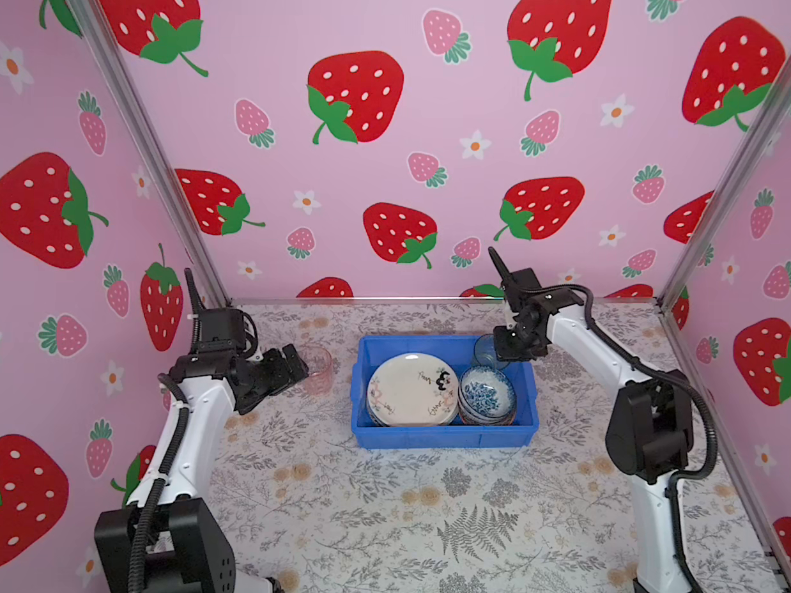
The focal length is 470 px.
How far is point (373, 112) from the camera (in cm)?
91.2
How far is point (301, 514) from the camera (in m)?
0.88
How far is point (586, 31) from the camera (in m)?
0.80
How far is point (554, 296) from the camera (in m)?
0.75
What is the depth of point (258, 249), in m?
1.14
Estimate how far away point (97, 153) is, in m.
0.80
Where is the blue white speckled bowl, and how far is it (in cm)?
(485, 395), 95.7 cm
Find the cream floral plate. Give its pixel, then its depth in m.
(406, 390), 1.022 m
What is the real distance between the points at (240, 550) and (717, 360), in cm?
108.8
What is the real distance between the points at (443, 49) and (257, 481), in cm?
88.2
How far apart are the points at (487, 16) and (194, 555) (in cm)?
89.0
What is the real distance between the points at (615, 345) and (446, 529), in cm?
46.4
